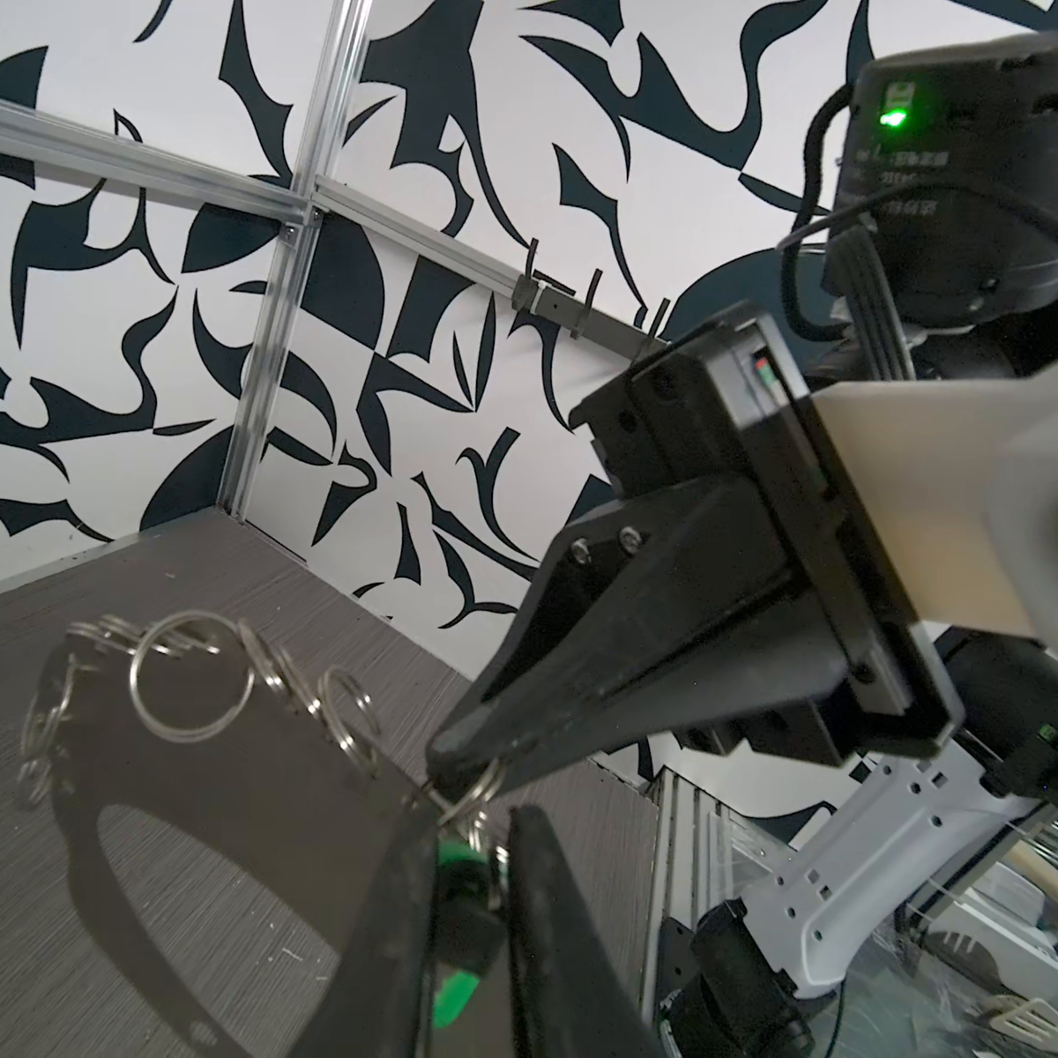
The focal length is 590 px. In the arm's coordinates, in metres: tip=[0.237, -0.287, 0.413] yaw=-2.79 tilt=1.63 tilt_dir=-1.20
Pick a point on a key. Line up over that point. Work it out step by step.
Key: pixel (461, 915)
Going straight down, the gripper lands at: (463, 847)
Gap right in the image ≈ 0.001 m
Gap up in the image ≈ -0.010 m
Image right, in the arm's axes = (cos(yaw), sin(yaw)) = (cos(-2.79), sin(-2.79)) = (-0.939, -0.344)
Image up, in the arm's axes = (-sin(yaw), cos(yaw)) = (0.344, -0.939)
Move = gap right × image right + gap up × image up = 0.001 × (-0.939, -0.344) + (-0.010) × (0.344, -0.939) = (-0.004, 0.009) m
Target = tip + move = (0.237, -0.287) + (-0.004, 0.009) = (0.233, -0.278) m
Distance to move = √((-0.004)² + 0.009²) = 0.010 m
Lined up to begin with (within 0.02 m)? 0.010 < 0.02, so yes
